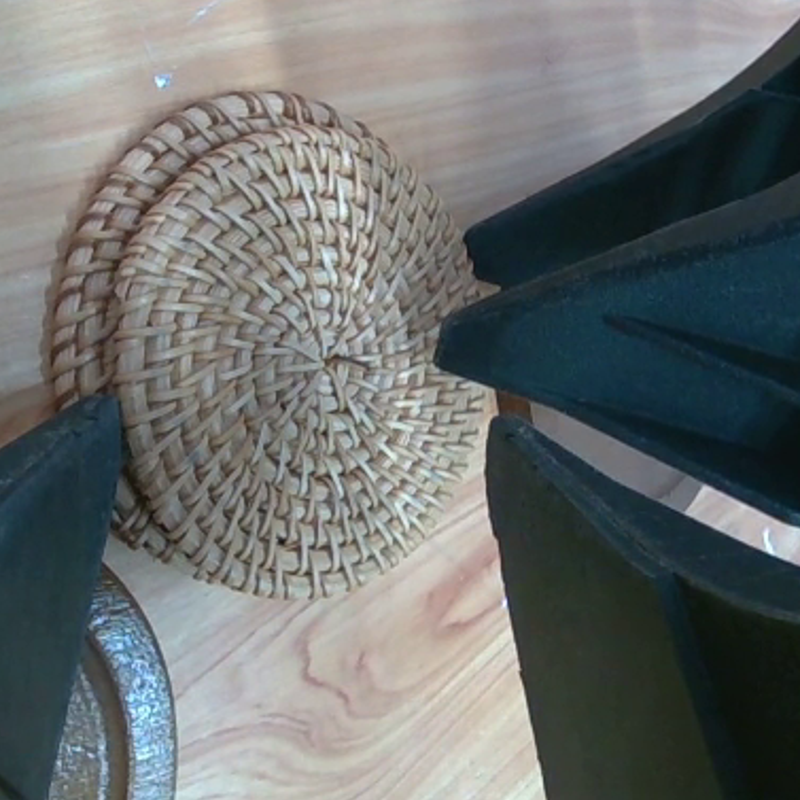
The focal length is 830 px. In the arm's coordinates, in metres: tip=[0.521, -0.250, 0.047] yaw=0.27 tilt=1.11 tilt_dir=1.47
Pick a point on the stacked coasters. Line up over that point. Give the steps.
Stacked coasters: at (289, 366)
Where the gripper would land: (246, 420)
Gap right in the image ≈ 0.010 m
Gap up in the image ≈ 0.012 m
Image right, in the arm's axes = (cos(yaw), sin(yaw)) = (cos(0.27), sin(0.27)) = (0.964, 0.267)
Image up, in the arm's axes = (-sin(yaw), cos(yaw)) = (-0.267, 0.964)
Move = gap right × image right + gap up × image up = 0.010 × (0.964, 0.267) + 0.012 × (-0.267, 0.964) = (0.006, 0.014) m
Target = tip + move = (0.521, -0.250) + (0.006, 0.014) = (0.527, -0.236) m
Length of the move = √(0.006² + 0.014²) = 0.015 m
Lined up to begin with (within 0.02 m)? 0.015 < 0.02, so yes
